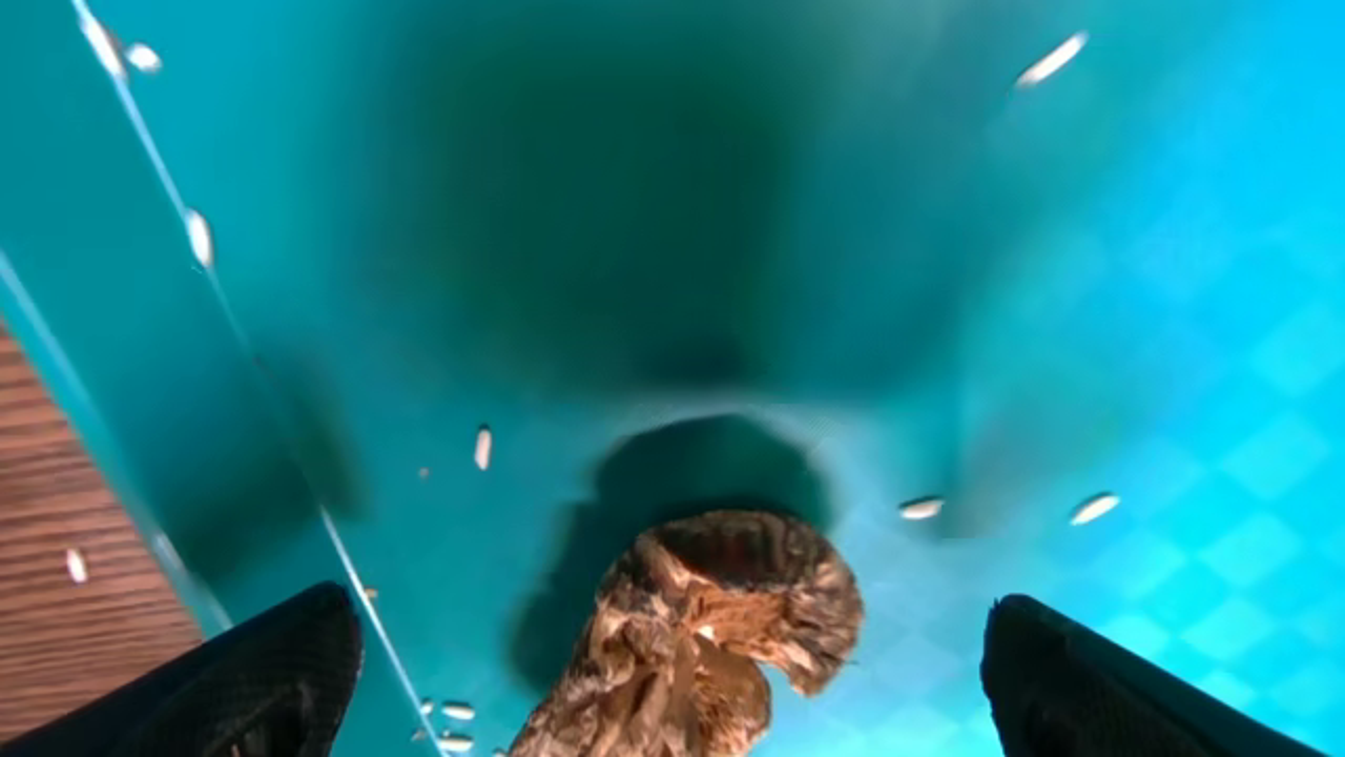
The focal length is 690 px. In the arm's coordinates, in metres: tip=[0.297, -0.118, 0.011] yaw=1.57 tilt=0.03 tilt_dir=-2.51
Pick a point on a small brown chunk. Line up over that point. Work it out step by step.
Small brown chunk: at (726, 600)
Going straight down, the gripper lands at: (668, 613)
Error right in the image ≈ 0.009 m
Error up in the image ≈ 0.001 m
Image right, in the arm's axes = (cos(yaw), sin(yaw)) = (cos(1.57), sin(1.57)) = (0.001, 1.000)
Image up, in the arm's axes = (-sin(yaw), cos(yaw)) = (-1.000, 0.001)
Move = error right · image right + error up · image up = 0.009 · (0.001, 1.000) + 0.001 · (-1.000, 0.001) = (-0.001, 0.009) m
Goal = tip + move = (0.297, -0.118) + (-0.001, 0.009) = (0.296, -0.109) m
Distance to move = √((-0.001)² + 0.009²) = 0.009 m
Lined up to begin with (within 0.02 m)? 0.009 < 0.02, so yes
